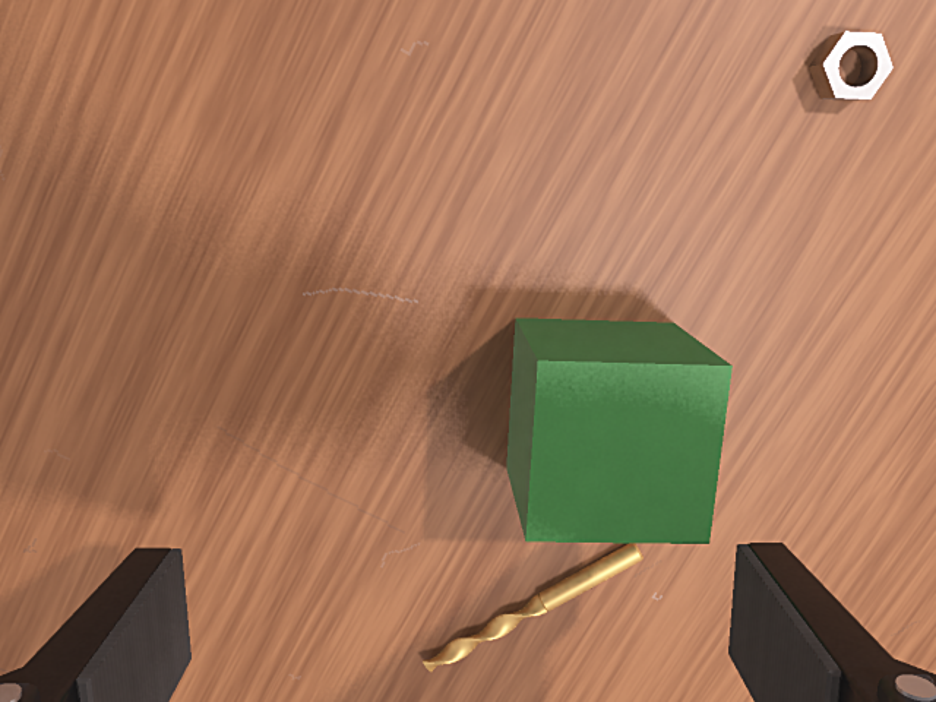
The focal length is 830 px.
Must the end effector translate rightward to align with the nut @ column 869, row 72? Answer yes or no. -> yes
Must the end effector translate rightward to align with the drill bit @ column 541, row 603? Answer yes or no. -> yes
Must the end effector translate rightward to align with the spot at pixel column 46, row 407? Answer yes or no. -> no
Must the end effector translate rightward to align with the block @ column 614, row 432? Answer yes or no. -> yes
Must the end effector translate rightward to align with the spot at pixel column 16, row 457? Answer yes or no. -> no
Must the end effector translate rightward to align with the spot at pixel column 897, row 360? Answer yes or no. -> yes
